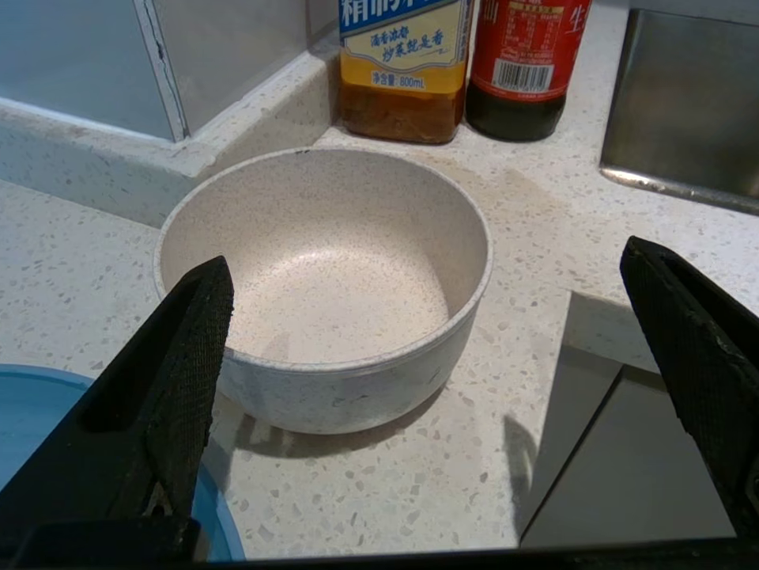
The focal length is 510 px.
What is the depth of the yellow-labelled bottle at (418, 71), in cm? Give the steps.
Real size: about 7.6 cm
Edges: (338, 70), (464, 72)
Size in pixels = sqrt((464 - 338)^2 + (72 - 70)^2) = 126 px
Distance = focal length * real size / size in pixels = 510 * 7.6 / 126 = 30.8 cm
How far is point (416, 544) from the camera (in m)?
0.17
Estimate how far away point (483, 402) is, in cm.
20.9
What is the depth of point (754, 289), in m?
0.24
